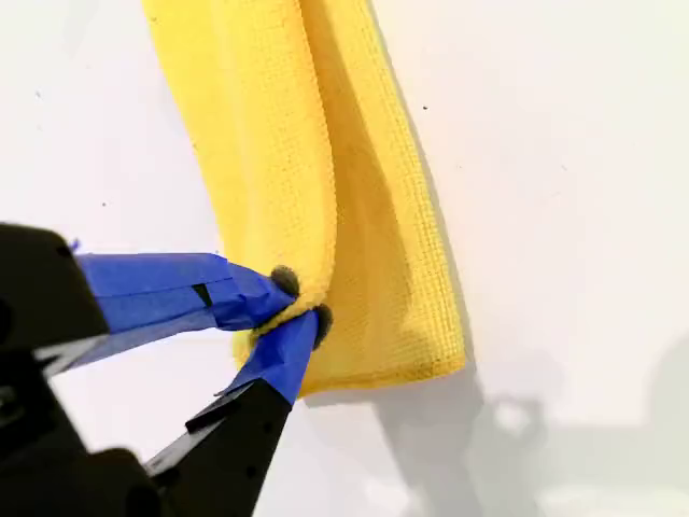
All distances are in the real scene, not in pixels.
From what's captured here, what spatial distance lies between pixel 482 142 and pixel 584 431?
9.1 centimetres

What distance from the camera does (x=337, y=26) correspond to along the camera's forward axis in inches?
6.26

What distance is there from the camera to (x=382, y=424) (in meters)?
0.183

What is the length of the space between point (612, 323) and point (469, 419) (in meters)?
0.056

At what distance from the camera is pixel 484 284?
0.153 metres

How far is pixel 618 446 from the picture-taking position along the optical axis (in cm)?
13.7

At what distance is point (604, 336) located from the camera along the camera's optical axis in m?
0.137

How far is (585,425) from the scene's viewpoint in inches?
5.62

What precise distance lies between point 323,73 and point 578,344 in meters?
0.115

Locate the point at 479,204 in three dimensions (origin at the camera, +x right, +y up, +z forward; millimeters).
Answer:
(41, 17, 153)

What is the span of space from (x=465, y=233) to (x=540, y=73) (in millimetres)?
50

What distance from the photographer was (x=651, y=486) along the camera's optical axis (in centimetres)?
13.3

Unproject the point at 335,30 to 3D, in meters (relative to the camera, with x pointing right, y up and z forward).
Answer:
(-0.004, 0.074, 0.159)

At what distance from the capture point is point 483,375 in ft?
0.522

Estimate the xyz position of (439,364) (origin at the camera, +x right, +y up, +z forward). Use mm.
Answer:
(28, -33, 152)

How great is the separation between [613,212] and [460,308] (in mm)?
51

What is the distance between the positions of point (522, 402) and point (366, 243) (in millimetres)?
70

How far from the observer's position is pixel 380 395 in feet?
0.597
